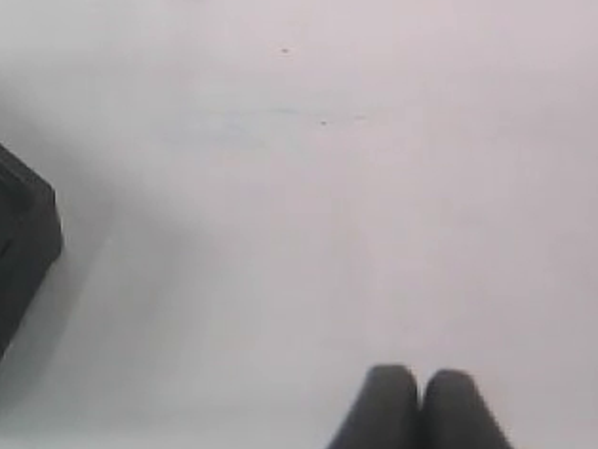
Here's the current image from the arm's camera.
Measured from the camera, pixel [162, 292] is 0.405 m away.
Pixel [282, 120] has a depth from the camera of 0.513 m.
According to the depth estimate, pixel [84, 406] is 0.357 m from the camera.
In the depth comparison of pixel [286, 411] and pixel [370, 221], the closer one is pixel [286, 411].
